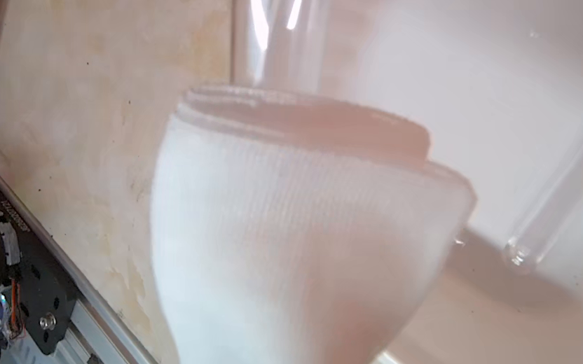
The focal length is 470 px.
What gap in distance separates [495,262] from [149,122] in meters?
0.23

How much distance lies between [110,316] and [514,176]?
30.6 centimetres

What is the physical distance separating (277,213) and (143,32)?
0.28m

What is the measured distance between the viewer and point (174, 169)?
8.6cm

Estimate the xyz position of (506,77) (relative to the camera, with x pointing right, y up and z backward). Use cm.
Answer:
(9.2, 4.2, -19.8)

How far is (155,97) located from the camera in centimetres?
31.8

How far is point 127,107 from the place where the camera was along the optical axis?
334 millimetres

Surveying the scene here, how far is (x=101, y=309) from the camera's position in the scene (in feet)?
1.24

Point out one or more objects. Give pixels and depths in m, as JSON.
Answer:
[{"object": "folded white cloth", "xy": [294, 236], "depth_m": 0.082}]

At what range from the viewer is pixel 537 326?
20.0cm

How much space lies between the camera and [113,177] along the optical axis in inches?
13.84

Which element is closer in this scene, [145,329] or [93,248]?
[145,329]

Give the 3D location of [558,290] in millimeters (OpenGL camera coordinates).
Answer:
(110, -41, -198)

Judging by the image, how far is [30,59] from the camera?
393 millimetres

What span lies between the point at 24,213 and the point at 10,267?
44 millimetres

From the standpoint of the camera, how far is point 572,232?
0.632 ft
